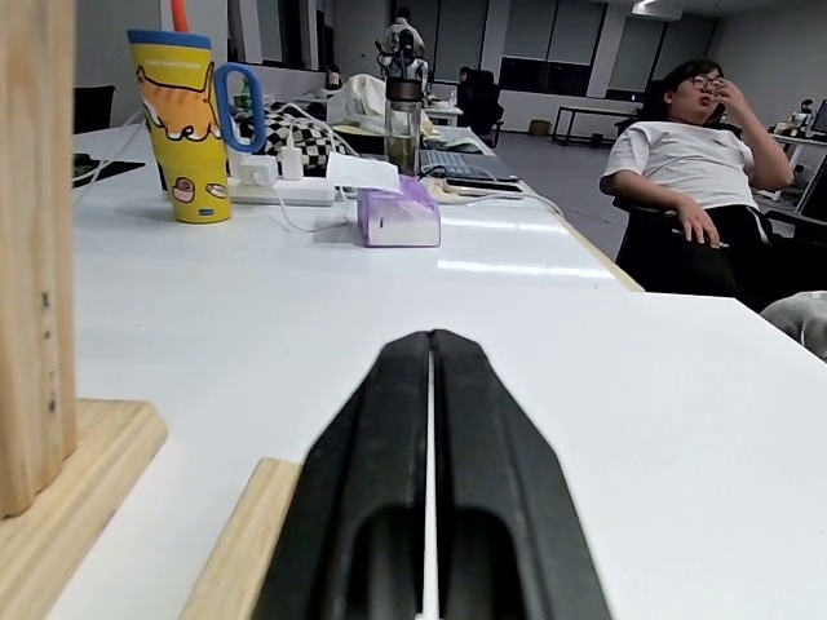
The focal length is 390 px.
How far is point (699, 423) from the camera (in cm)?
24.9
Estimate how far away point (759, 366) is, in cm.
30.9
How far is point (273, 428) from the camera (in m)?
0.218
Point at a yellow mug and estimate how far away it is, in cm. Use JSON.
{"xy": [182, 84], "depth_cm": 42.9}
